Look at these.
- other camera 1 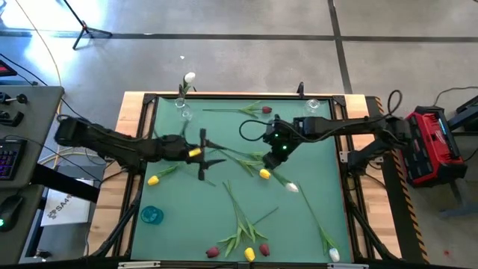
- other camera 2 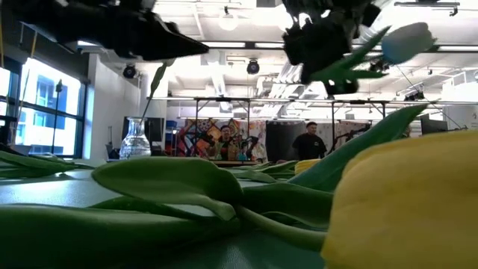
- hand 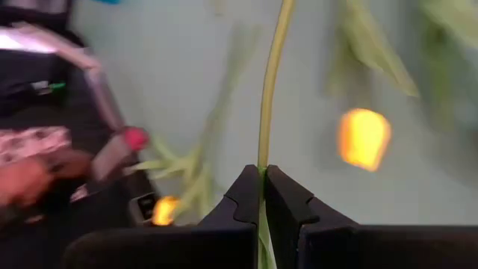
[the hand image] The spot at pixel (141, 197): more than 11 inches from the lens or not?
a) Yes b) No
a
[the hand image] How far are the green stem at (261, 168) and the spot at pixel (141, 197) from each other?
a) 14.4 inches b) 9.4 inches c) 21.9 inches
a
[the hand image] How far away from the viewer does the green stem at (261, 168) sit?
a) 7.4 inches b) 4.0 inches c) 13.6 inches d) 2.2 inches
b
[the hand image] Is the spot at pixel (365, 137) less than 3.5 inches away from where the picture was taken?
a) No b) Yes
a
